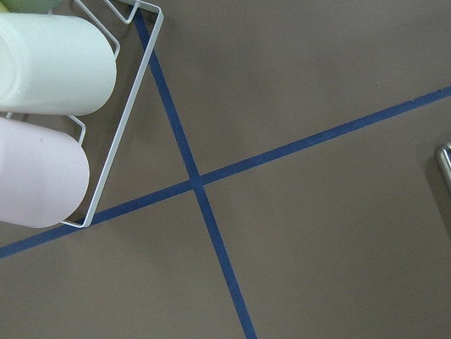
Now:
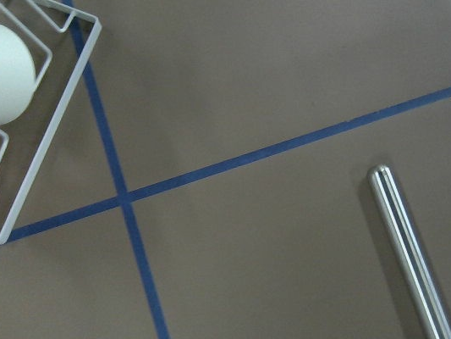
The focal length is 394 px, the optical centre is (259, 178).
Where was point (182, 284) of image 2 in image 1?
[255, 263]
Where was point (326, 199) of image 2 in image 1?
[393, 177]
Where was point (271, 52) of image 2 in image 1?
[332, 32]
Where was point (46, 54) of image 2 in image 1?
[116, 45]
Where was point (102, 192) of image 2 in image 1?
[176, 177]
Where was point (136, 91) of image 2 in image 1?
[202, 77]
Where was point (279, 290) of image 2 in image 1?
[350, 268]
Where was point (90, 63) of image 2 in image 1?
[155, 53]
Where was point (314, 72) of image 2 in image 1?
[376, 50]
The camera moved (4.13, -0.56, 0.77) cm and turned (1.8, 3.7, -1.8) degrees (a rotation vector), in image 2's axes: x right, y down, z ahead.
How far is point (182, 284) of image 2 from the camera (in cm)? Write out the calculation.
Match in image 1: (255, 263)
Lens distortion: small
Without the rotation = (255, 263) rotated by (-1.8, -3.7, 1.8) degrees = (226, 276)
Disparity in x = 226 - 182 = 44 px
Pixels from centre = 226 - 259 = -33 px
Depth = (focal length · move right - pixels from centre · move ahead) / disparity = (394 · 4.13 - (-33) · 0.77) / 44 = (1627.22 - (-25.41)) / 44 = 1652.63 / 44 = 37.6 cm
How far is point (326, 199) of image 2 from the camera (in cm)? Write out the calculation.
Match in image 1: (393, 177)
Lens distortion: small
Without the rotation = (393, 177) rotated by (-1.8, -3.7, 1.8) degrees = (365, 193)
Disparity in x = 365 - 326 = 39 px
Pixels from centre = 365 - 259 = 106 px
Depth = (focal length · move right - pixels from centre · move ahead) / disparity = (394 · 4.13 - 106 · 0.77) / 39 = (1627.22 - 81.62) / 39 = 1545.6 / 39 = 39.6 cm
